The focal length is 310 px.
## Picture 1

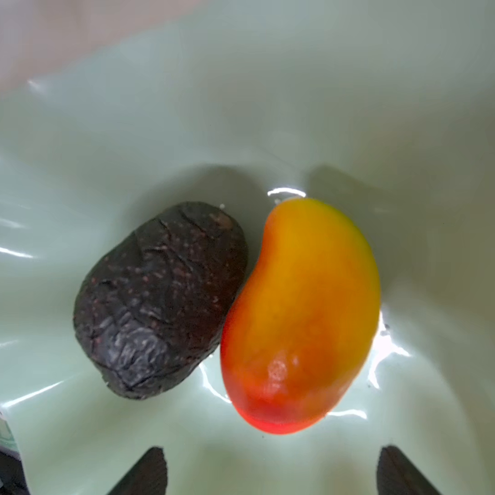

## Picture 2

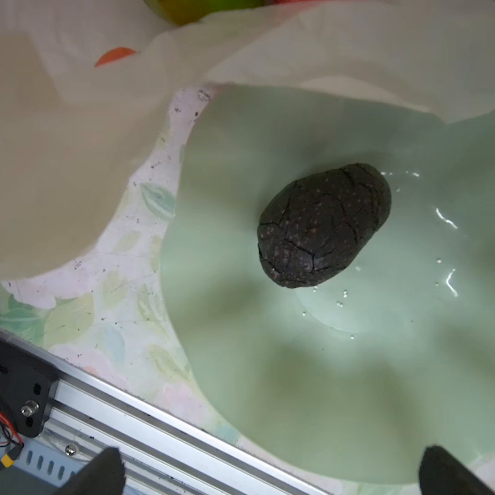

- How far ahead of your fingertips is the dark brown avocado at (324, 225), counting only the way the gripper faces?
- 89 millimeters
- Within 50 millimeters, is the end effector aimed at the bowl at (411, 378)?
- no
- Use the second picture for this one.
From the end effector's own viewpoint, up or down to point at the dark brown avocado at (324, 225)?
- up
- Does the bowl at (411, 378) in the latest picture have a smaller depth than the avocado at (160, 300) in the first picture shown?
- no
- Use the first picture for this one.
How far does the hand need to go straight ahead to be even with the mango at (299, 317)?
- 17 millimeters
